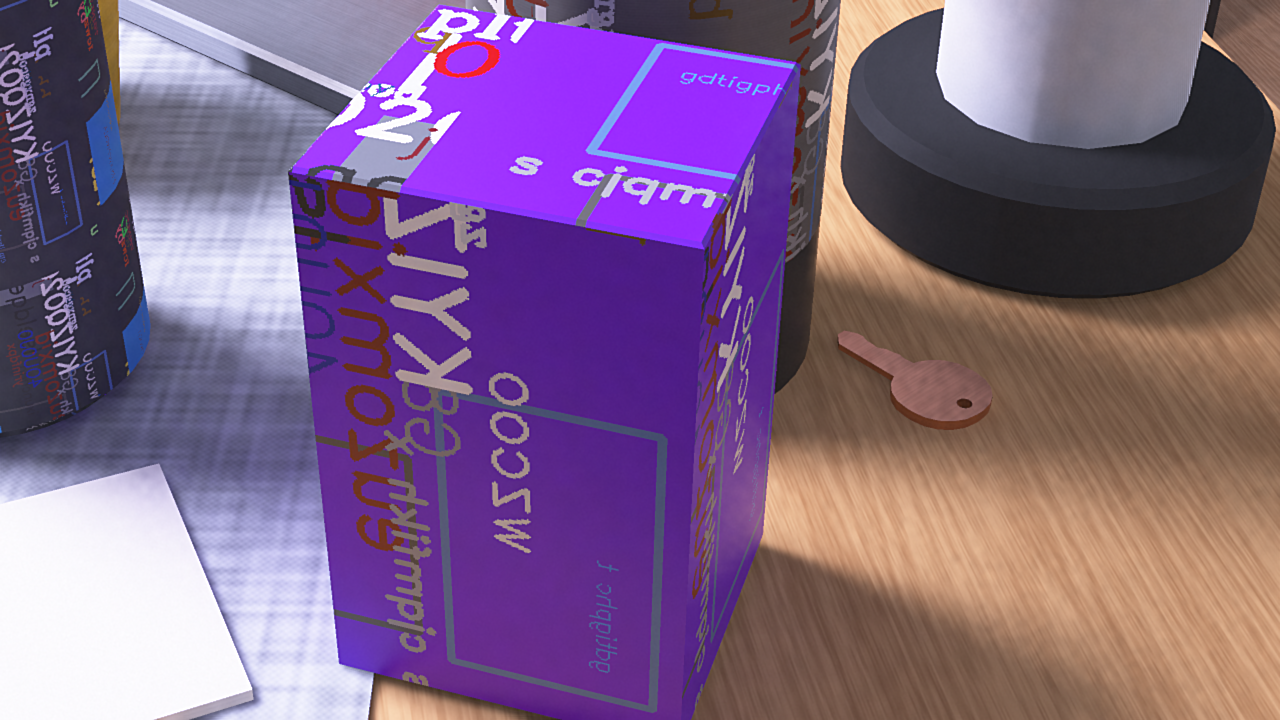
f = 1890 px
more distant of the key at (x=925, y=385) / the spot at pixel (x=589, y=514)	key at (x=925, y=385)
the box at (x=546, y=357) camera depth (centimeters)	33
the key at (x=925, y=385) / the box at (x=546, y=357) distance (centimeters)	17
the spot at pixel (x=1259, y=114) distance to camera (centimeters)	53
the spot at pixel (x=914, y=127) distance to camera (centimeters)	52
